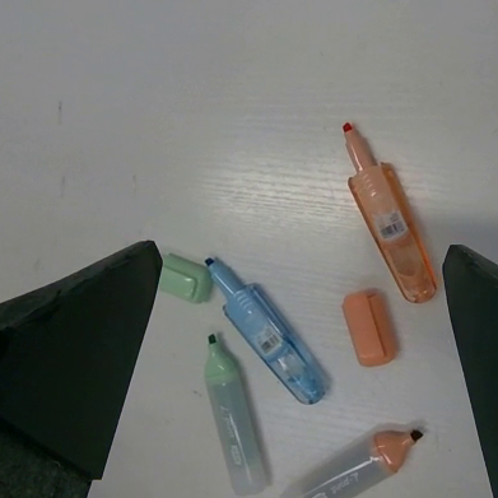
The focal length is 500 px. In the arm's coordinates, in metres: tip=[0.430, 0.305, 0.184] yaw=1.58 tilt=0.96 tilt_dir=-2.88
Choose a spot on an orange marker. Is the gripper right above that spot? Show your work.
Orange marker: pixel (371, 460)
Spot straight below the gripper: (394, 238)
Gap right in the picture ≈ -0.017 m
Gap up in the picture ≈ -0.137 m
Picture right, in the arm's axes = (cos(yaw), sin(yaw)) = (cos(1.58), sin(1.58)) = (-0.009, 1.000)
Picture up, in the arm's axes = (-sin(yaw), cos(yaw)) = (-1.000, -0.009)
Move = gap right × picture right + gap up × picture up = -0.017 × (-0.009, 1.000) + (-0.137) × (-1.000, -0.009) = (0.137, -0.016) m
Goal = tip + move = (0.430, 0.305) + (0.137, -0.016) = (0.567, 0.289) m
Distance to move = √(0.137² + (-0.016)²) = 0.138 m
Lined up (within 0.02 m)? 0.138 ≥ 0.02, so no
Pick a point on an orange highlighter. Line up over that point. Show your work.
Orange highlighter: pixel (376, 189)
Spot straight below the gripper: (394, 238)
Gap right in the picture ≈ -0.010 m
Gap up in the picture ≈ 0.028 m
Picture right, in the arm's axes = (cos(yaw), sin(yaw)) = (cos(1.58), sin(1.58)) = (-0.009, 1.000)
Picture up, in the arm's axes = (-sin(yaw), cos(yaw)) = (-1.000, -0.009)
Move = gap right × picture right + gap up × picture up = -0.010 × (-0.009, 1.000) + 0.028 × (-1.000, -0.009) = (-0.028, -0.010) m
Goal = tip + move = (0.430, 0.305) + (-0.028, -0.010) = (0.402, 0.295) m
Distance to move = √((-0.028)² + (-0.010)²) = 0.030 m
Lined up before the move (within 0.02 m)? 0.030 ≥ 0.02, so no
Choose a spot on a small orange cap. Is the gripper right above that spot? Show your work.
Small orange cap: pixel (367, 317)
Spot straight below the gripper: (394, 238)
Gap right in the picture ≈ -0.015 m
Gap up in the picture ≈ -0.047 m
Picture right, in the arm's axes = (cos(yaw), sin(yaw)) = (cos(1.58), sin(1.58)) = (-0.009, 1.000)
Picture up, in the arm's axes = (-sin(yaw), cos(yaw)) = (-1.000, -0.009)
Move = gap right × picture right + gap up × picture up = -0.015 × (-0.009, 1.000) + (-0.047) × (-1.000, -0.009) = (0.047, -0.015) m
Goal = tip + move = (0.430, 0.305) + (0.047, -0.015) = (0.477, 0.290) m
Distance to move = √(0.047² + (-0.015)²) = 0.049 m
Lined up (within 0.02 m)? 0.049 ≥ 0.02, so no
